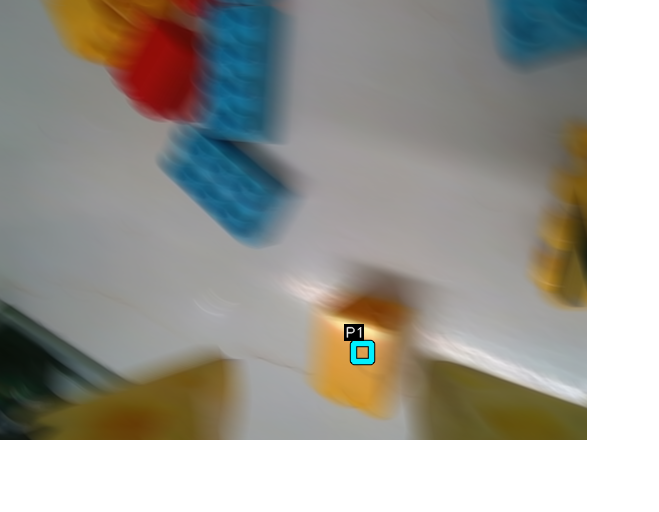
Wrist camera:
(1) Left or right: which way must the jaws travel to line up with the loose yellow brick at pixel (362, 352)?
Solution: right
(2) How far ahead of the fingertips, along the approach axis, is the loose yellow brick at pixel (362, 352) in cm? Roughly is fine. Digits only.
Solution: 7
